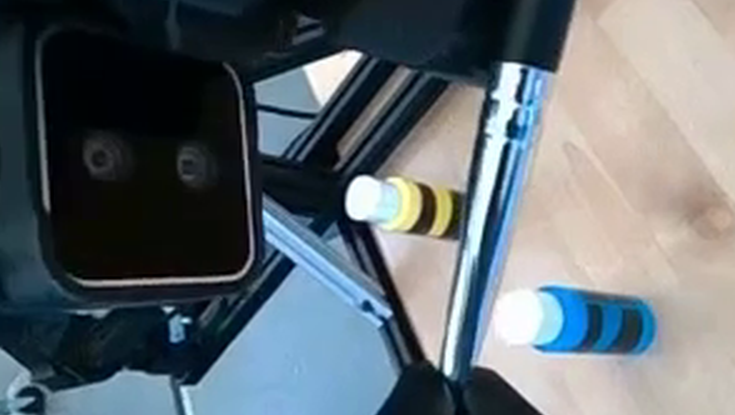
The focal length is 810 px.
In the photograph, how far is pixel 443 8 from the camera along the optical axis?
0.138 metres

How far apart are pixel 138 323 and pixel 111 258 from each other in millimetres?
649

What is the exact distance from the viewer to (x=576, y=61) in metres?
0.510

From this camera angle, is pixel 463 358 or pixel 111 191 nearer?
pixel 463 358

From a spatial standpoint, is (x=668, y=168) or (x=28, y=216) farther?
(x=668, y=168)

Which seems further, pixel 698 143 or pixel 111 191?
pixel 698 143

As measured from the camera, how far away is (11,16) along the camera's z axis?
130 mm

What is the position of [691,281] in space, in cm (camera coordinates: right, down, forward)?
(17.3, 4.0, 42.8)

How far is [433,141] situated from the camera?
597 millimetres

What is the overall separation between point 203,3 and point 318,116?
0.569m

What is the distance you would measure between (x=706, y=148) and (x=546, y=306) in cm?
13.2

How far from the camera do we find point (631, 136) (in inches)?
18.55

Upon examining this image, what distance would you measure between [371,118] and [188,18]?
50.9cm

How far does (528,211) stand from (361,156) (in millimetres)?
165

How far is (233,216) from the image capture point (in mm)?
156

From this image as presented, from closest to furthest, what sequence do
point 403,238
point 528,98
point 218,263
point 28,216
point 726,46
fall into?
point 528,98, point 28,216, point 218,263, point 726,46, point 403,238

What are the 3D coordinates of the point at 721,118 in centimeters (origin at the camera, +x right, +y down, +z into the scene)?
(18.7, -4.6, 43.0)

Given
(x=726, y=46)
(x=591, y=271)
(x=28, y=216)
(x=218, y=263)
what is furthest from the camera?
(x=591, y=271)

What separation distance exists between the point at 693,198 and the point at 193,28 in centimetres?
35.9

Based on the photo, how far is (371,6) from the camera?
0.419 feet

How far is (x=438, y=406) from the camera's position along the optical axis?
8.9 centimetres

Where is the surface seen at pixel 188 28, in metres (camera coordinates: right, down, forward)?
(-0.030, -0.030, 0.141)

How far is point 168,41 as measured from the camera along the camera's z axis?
0.481 ft
